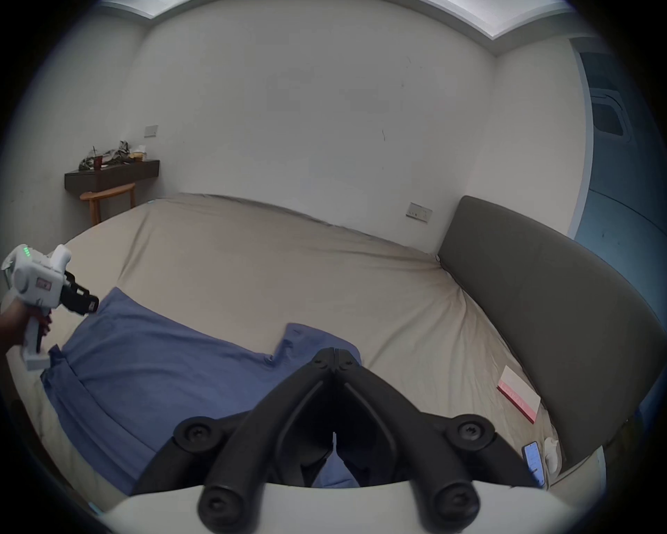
Question: Please tell me the depth of the spot at <316, 321> as seen from the camera.
Answer: About 0.484 m.

Question: Find the depth of the spot at <346, 396>.
Answer: Around 0.076 m.

Question: Check which of the spot at <328, 185> and the spot at <199, 407> is farther from the camera.
Answer: The spot at <328, 185> is farther.

Question: The spot at <183, 157> — depth?
Answer: It's about 1.028 m away.

